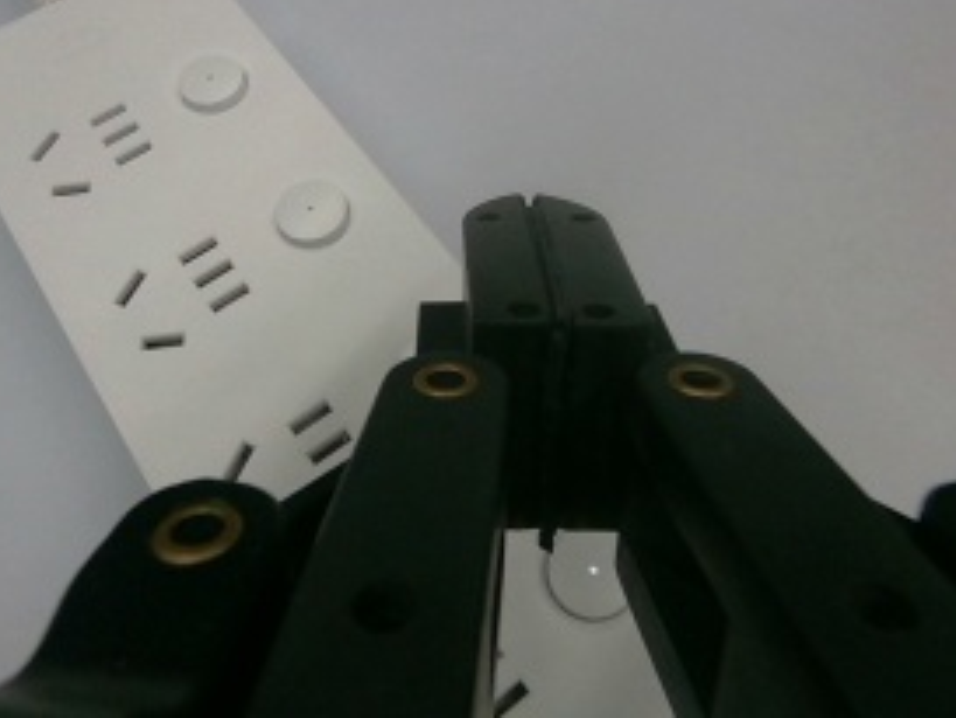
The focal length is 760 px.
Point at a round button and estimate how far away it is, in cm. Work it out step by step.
Pixel: (313, 211)
Edges: (274, 215), (348, 215)
Size in pixels = 348 - 274 = 74 px
Real size ~ 1.4 cm
Distance = focal length * real size / size in pixels = 760 * 1.4 / 74 = 14.4 cm
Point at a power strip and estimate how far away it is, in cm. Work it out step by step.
Pixel: (236, 260)
Edges: (54, 310), (355, 146)
Size in pixels = sqrt((355 - 54)**2 + (310 - 146)**2) = 343 px
Real size ~ 6.6 cm
Distance = focal length * real size / size in pixels = 760 * 6.6 / 343 = 14.6 cm
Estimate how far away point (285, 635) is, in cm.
4.7
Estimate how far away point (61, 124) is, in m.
0.161
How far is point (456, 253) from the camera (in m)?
0.181
